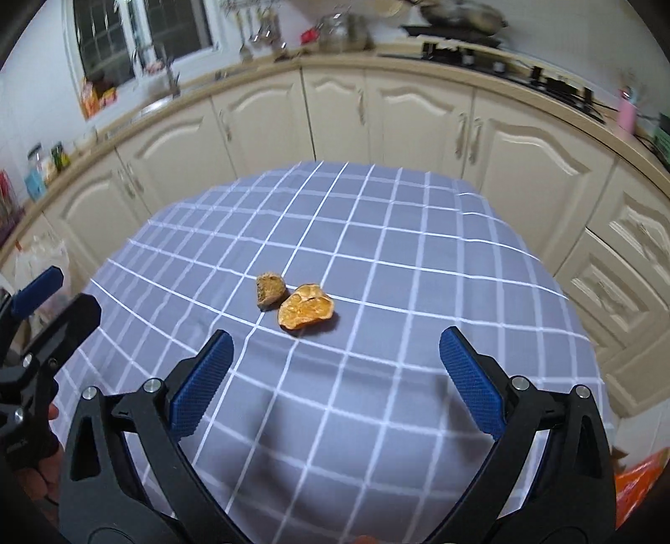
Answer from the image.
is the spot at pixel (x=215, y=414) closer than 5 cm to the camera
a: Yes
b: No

b: No

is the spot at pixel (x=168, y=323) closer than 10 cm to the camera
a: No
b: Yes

a: No

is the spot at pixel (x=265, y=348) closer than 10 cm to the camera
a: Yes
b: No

b: No

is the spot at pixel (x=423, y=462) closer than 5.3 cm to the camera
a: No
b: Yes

a: No

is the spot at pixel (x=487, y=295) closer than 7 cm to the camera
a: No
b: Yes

a: No

